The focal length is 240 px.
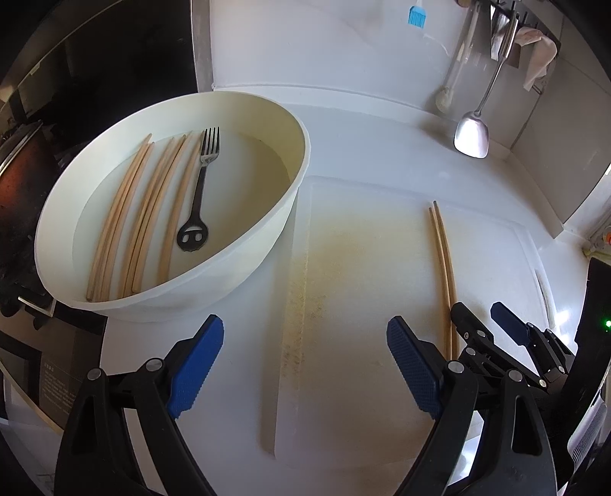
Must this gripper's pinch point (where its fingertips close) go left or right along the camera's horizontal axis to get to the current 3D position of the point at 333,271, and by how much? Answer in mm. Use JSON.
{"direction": "right", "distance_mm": 23}

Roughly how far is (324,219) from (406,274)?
9.1cm

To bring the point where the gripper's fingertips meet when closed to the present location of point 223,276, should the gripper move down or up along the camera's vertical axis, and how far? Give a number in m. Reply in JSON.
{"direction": "up", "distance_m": 0.023}

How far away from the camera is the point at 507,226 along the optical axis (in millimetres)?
258

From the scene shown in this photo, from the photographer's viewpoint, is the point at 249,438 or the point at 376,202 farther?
the point at 376,202

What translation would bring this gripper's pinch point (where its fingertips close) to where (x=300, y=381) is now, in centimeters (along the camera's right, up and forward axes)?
(-0.4, -5.2, 1.3)

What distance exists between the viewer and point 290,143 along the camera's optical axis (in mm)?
210

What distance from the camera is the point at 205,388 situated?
139 millimetres

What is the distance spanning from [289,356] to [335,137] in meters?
0.306

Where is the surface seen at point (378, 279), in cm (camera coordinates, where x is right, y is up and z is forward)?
(6.0, -2.0, 18.9)

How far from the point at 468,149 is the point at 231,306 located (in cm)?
49.7

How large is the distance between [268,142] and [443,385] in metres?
0.276

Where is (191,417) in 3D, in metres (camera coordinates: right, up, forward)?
(-0.084, -0.119, 0.125)

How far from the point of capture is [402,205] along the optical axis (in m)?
0.240

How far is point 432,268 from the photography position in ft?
0.654

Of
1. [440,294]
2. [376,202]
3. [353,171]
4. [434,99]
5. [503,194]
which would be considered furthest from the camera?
[434,99]

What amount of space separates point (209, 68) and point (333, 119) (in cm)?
25.6

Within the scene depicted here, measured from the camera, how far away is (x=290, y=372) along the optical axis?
0.481 feet

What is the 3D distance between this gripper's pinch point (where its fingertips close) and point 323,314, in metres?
0.043

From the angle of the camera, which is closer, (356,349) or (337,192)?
(356,349)

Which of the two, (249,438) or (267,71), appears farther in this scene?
(267,71)

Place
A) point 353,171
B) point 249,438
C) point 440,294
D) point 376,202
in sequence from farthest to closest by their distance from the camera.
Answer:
1. point 353,171
2. point 376,202
3. point 440,294
4. point 249,438

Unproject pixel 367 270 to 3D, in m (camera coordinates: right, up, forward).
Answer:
(0.051, -0.013, 0.193)

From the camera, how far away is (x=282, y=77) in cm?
34.4

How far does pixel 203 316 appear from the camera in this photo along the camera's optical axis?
0.547 ft

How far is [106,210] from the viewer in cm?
18.7

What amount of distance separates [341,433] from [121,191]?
304mm
